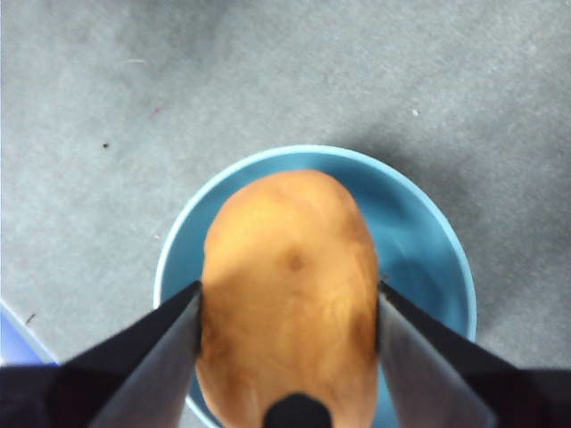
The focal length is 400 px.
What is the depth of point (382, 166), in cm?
14.9
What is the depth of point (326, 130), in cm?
20.4
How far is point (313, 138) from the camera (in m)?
0.205
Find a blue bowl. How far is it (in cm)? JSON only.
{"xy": [423, 259], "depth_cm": 17.4}
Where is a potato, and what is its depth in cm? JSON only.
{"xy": [290, 272], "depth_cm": 10.4}
